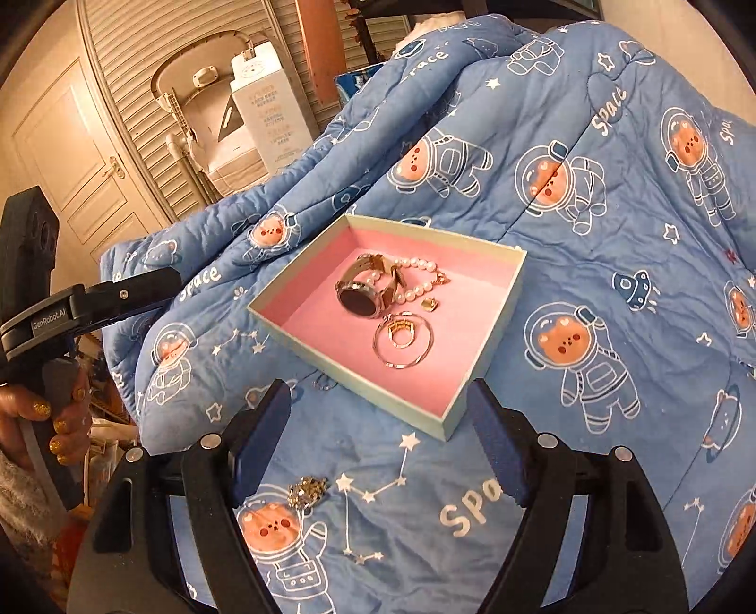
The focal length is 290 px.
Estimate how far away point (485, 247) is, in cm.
22.7
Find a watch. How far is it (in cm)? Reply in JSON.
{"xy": [360, 299], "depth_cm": 25.0}
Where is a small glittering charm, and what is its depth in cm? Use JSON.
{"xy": [308, 491], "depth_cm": 17.1}
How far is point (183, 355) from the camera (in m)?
0.276
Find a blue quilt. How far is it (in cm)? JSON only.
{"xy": [568, 146], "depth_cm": 20.9}
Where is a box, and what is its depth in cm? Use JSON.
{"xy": [261, 88], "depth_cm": 41.0}
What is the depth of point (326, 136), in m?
0.381
